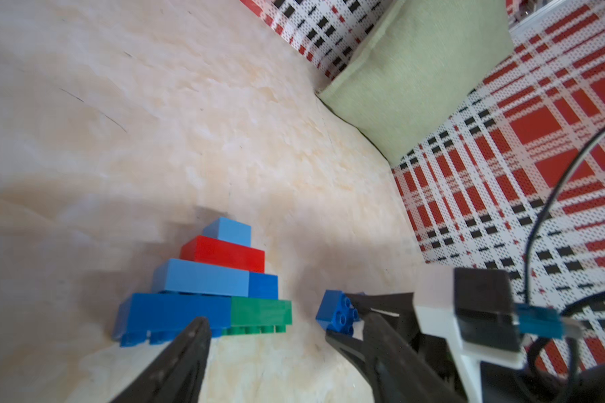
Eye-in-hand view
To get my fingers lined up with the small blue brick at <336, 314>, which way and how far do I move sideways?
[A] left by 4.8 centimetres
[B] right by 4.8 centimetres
[B]
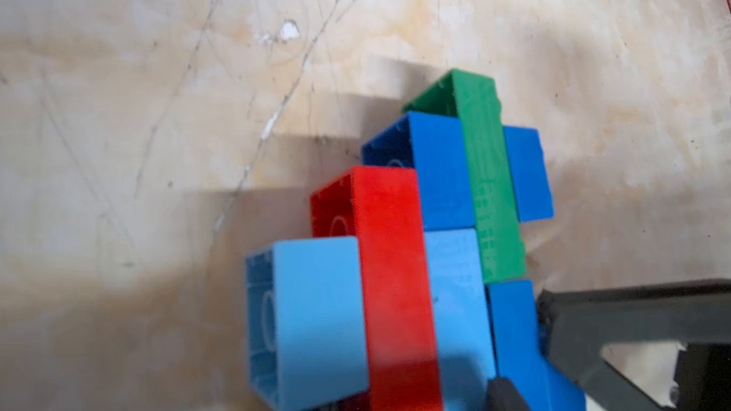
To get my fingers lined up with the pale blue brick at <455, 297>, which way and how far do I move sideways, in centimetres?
Right by 1.2 centimetres.
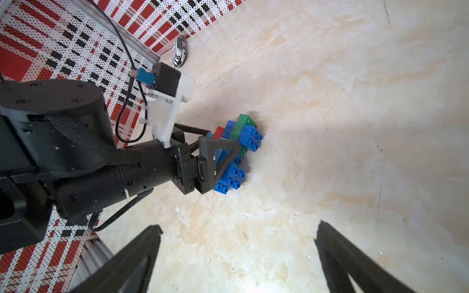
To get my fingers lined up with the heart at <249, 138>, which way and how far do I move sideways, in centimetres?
Right by 2.0 centimetres.
